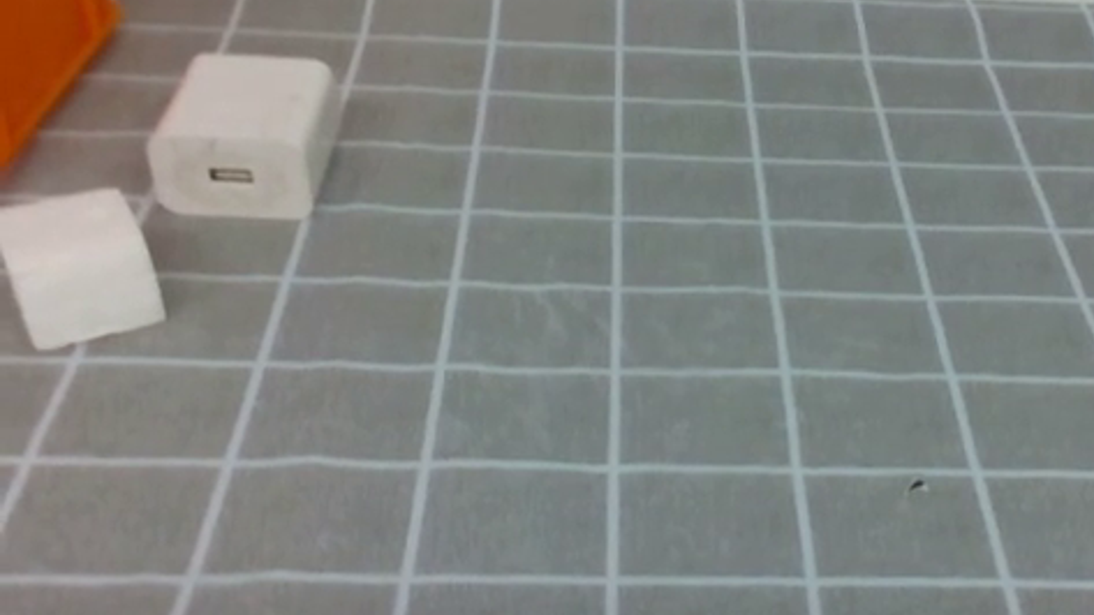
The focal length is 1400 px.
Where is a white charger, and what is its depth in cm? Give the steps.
Pixel: (244, 137)
Opposite edges: (156, 133), (334, 140)
Size in pixels = √((334 - 156)² + (140 - 133)²) = 178 px
Physical size ≈ 5.6 cm
Depth = focal length · physical size / size in pixels = 1400 · 5.6 / 178 = 44.0 cm
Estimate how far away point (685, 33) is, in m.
0.57
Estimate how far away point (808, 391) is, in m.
0.41
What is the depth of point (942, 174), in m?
0.51
